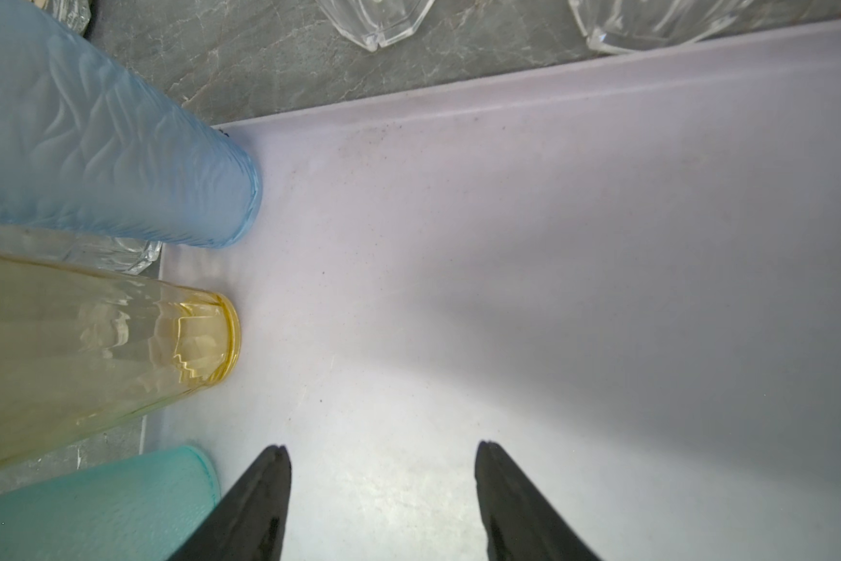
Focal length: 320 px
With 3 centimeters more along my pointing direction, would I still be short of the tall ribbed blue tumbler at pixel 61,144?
Yes
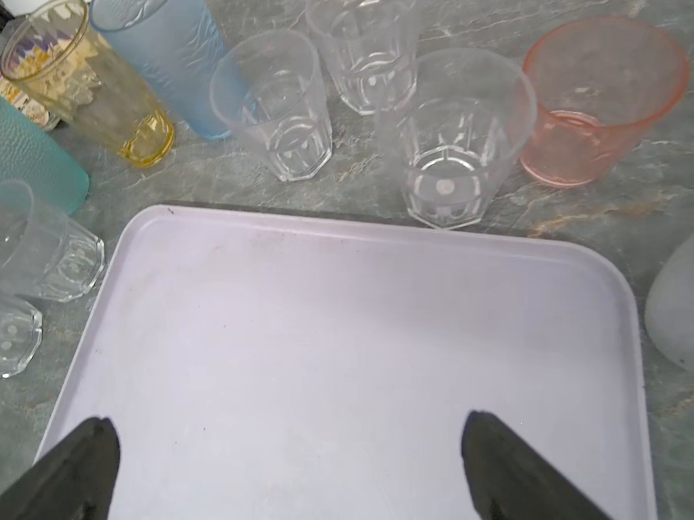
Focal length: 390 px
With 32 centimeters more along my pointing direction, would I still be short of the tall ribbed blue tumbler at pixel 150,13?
No
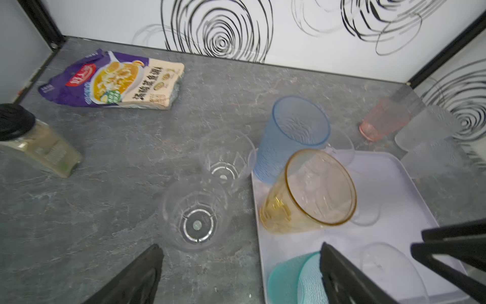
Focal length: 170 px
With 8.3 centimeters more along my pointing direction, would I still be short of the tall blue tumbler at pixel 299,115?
Yes
